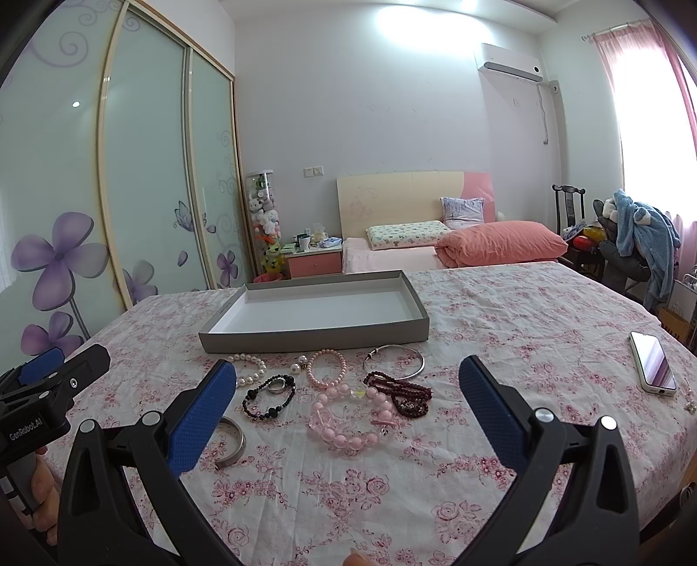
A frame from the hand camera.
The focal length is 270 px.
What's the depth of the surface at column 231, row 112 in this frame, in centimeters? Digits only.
195.8
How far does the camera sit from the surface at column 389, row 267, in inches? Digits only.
63.2
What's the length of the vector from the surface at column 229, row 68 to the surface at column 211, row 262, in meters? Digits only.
1.895
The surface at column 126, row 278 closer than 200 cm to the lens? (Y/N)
Y
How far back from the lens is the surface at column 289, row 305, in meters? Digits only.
0.493
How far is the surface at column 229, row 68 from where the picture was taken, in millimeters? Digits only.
1740
